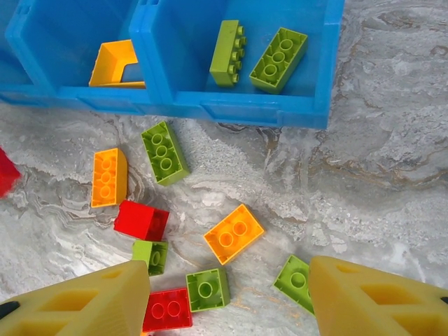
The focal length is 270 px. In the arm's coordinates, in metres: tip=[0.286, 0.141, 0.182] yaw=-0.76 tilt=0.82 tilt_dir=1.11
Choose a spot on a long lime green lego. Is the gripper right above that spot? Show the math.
Long lime green lego: pixel (229, 52)
Where the gripper would land: (281, 265)
Offset right in the picture ≈ -0.032 m
Offset up in the picture ≈ 0.208 m
Picture right, in the arm's axes = (cos(yaw), sin(yaw)) = (cos(-0.76), sin(-0.76)) = (0.725, -0.689)
Picture up, in the arm's axes = (-sin(yaw), cos(yaw)) = (0.689, 0.725)
Move = offset right × picture right + offset up × picture up = -0.032 × (0.725, -0.689) + 0.208 × (0.689, 0.725) = (0.120, 0.173) m
Goal = tip + move = (0.286, 0.141) + (0.120, 0.173) = (0.406, 0.314) m
Distance to move = √(0.120² + 0.173²) = 0.211 m
Lined up (within 0.02 m)? 0.211 ≥ 0.02, so no
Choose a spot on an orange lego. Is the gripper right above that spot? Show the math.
Orange lego: pixel (240, 229)
Where the gripper would land: (281, 265)
Offset right in the picture ≈ -0.032 m
Offset up in the picture ≈ 0.031 m
Picture right, in the arm's axes = (cos(yaw), sin(yaw)) = (cos(-0.76), sin(-0.76)) = (0.725, -0.689)
Picture up, in the arm's axes = (-sin(yaw), cos(yaw)) = (0.689, 0.725)
Move = offset right × picture right + offset up × picture up = -0.032 × (0.725, -0.689) + 0.031 × (0.689, 0.725) = (-0.002, 0.045) m
Goal = tip + move = (0.286, 0.141) + (-0.002, 0.045) = (0.284, 0.186) m
Distance to move = √((-0.002)² + 0.045²) = 0.045 m
Lined up (within 0.02 m)? 0.045 ≥ 0.02, so no
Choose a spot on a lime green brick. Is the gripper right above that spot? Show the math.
Lime green brick: pixel (151, 252)
Where the gripper would land: (281, 265)
Offset right in the picture ≈ -0.119 m
Offset up in the picture ≈ 0.014 m
Picture right, in the arm's axes = (cos(yaw), sin(yaw)) = (cos(-0.76), sin(-0.76)) = (0.725, -0.689)
Picture up, in the arm's axes = (-sin(yaw), cos(yaw)) = (0.689, 0.725)
Move = offset right × picture right + offset up × picture up = -0.119 × (0.725, -0.689) + 0.014 × (0.689, 0.725) = (-0.077, 0.092) m
Goal = tip + move = (0.286, 0.141) + (-0.077, 0.092) = (0.209, 0.233) m
Distance to move = √((-0.077)² + 0.092²) = 0.120 m
Lined up (within 0.02 m)? 0.120 ≥ 0.02, so no
